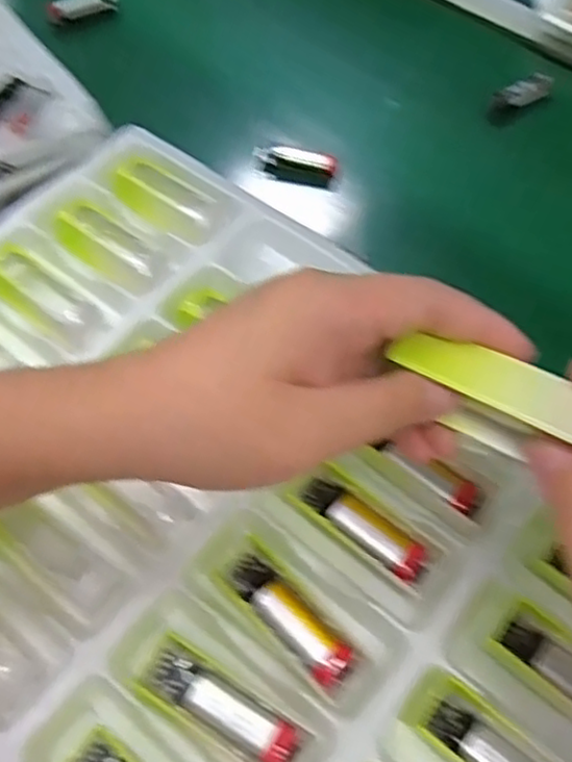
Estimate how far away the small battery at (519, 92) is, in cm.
64.7
